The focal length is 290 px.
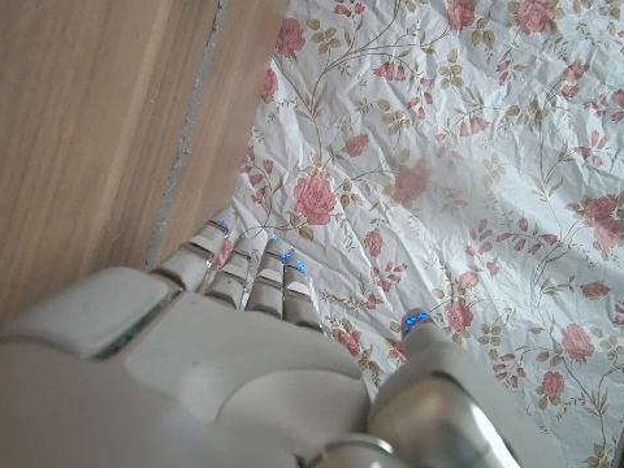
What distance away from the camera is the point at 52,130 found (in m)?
0.117

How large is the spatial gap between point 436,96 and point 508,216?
0.236 metres

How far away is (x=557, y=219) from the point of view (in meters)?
0.562

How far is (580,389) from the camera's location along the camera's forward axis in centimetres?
56.9

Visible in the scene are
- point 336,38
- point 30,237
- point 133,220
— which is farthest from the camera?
point 336,38

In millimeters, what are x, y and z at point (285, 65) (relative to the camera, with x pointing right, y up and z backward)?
(-49, 275, -522)

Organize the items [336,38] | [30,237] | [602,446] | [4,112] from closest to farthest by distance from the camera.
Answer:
[4,112]
[30,237]
[336,38]
[602,446]

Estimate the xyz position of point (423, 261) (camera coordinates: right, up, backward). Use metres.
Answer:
(0.198, -0.048, -0.539)

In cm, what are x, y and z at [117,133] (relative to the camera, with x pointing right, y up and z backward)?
(-11.0, 5.2, -15.8)

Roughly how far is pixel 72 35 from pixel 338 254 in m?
0.447

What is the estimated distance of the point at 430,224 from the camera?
1.800ft

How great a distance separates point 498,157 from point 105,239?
2.002 ft

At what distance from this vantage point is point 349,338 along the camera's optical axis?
526mm

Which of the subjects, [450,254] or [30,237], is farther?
[450,254]

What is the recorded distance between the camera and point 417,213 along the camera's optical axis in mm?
546

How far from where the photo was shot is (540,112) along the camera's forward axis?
0.549m

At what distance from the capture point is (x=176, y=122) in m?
0.225

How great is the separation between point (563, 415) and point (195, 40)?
0.792 m

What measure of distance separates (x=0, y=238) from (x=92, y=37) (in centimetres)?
8.8

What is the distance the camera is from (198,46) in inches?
8.91

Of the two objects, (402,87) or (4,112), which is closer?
(4,112)

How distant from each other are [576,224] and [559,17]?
328 mm
